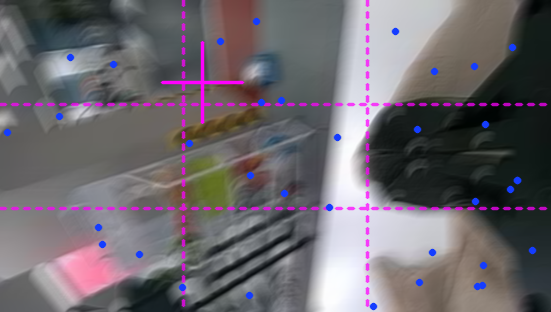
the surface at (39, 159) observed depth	1.94 m.
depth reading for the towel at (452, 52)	0.31 m.
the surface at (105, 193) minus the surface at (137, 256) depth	-0.30 m.
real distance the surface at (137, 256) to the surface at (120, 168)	0.63 m.
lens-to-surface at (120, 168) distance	2.00 m.
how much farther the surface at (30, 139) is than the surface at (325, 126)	0.32 m.
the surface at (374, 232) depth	0.58 m.
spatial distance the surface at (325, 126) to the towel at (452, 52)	1.52 m.
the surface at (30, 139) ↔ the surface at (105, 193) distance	1.13 m.
